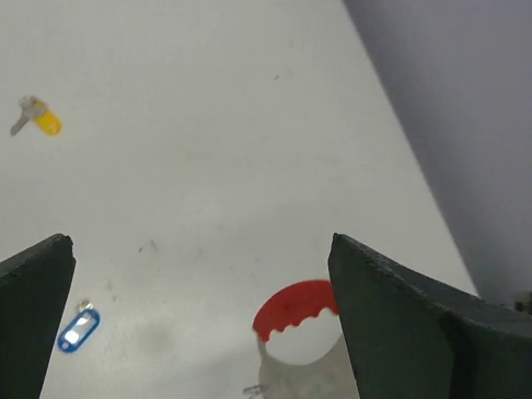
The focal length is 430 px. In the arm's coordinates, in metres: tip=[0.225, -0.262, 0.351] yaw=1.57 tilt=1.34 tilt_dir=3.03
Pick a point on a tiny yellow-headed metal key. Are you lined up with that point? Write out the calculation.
Tiny yellow-headed metal key: pixel (37, 112)
Where the gripper would land if lowered straight down: (61, 334)
Error right in the image ≈ -0.063 m
Error up in the image ≈ 0.236 m
Image right, in the arm's axes = (cos(yaw), sin(yaw)) = (cos(1.57), sin(1.57)) = (0.001, 1.000)
Image up, in the arm's axes = (-sin(yaw), cos(yaw)) = (-1.000, 0.001)
Move = error right · image right + error up · image up = -0.063 · (0.001, 1.000) + 0.236 · (-1.000, 0.001) = (-0.236, -0.063) m
New position = tip + move = (0.225, -0.262) + (-0.236, -0.063) = (-0.011, -0.325) m
Distance to move = √((-0.236)² + (-0.063)²) = 0.244 m
Lined up (within 0.02 m)? 0.244 ≥ 0.02, so no
